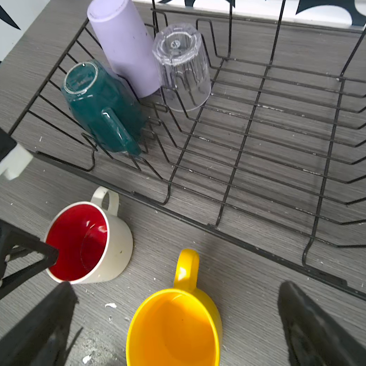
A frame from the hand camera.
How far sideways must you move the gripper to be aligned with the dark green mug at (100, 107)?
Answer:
Left by 9.1 centimeters.
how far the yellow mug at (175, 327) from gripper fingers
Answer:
22.8 centimeters.
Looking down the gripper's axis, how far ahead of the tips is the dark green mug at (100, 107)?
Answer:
22.3 centimeters.
